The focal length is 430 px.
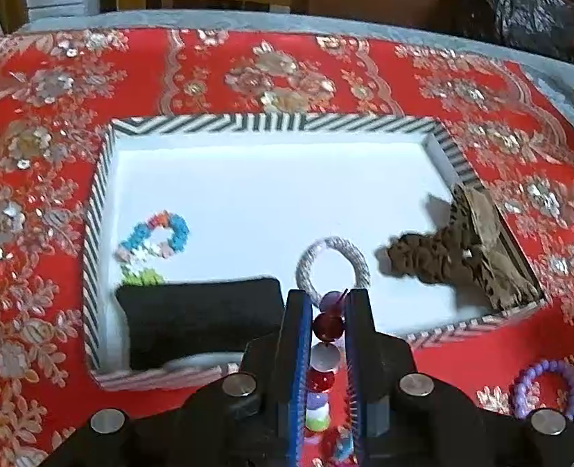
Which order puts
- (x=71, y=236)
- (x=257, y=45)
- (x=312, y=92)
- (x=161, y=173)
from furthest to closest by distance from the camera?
(x=257, y=45) > (x=312, y=92) > (x=161, y=173) > (x=71, y=236)

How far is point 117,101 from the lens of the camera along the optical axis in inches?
16.85

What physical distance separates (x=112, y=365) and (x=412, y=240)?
245mm

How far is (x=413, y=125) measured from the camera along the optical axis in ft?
1.386

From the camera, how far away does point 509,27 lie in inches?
30.72

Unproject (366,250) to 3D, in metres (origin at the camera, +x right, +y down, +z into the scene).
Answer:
(0.065, 0.014, 0.348)

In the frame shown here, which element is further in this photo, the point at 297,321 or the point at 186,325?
the point at 186,325

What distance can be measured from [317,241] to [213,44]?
0.335m

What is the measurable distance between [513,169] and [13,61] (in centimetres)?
65.9

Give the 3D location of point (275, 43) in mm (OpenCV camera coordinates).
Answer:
(-20, -260, 548)

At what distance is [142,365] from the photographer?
9.36 inches

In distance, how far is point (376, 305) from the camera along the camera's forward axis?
317mm

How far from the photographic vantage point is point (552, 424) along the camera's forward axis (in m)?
0.058

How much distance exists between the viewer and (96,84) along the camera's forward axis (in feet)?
1.456

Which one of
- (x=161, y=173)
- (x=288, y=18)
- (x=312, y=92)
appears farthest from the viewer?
(x=288, y=18)

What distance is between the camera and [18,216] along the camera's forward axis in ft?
1.045

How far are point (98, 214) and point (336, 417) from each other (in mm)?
222

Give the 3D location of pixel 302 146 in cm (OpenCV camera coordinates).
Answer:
(1.5, -8.5, 41.2)

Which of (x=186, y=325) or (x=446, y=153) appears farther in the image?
(x=446, y=153)

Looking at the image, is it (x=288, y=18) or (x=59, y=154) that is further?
(x=288, y=18)

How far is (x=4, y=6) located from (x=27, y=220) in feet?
3.200

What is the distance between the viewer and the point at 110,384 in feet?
0.771

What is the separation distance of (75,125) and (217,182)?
17.5cm
